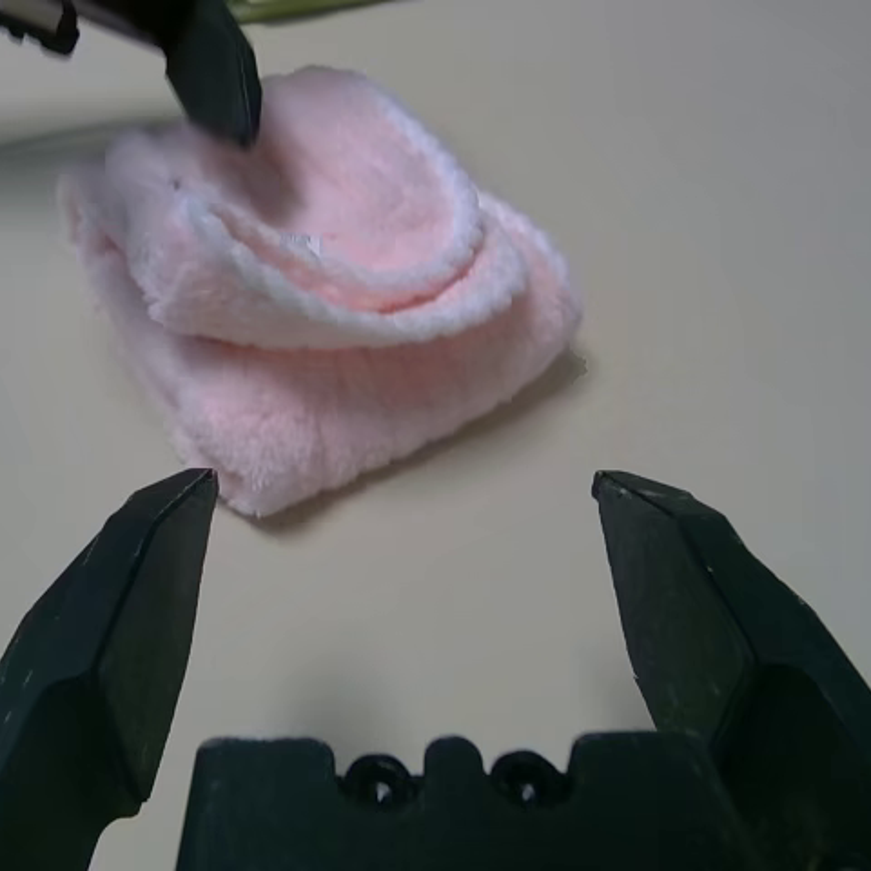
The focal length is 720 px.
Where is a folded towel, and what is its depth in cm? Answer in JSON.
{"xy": [320, 325], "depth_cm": 18.7}
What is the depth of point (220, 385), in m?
0.205
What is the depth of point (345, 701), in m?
0.166
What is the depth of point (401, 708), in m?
0.165
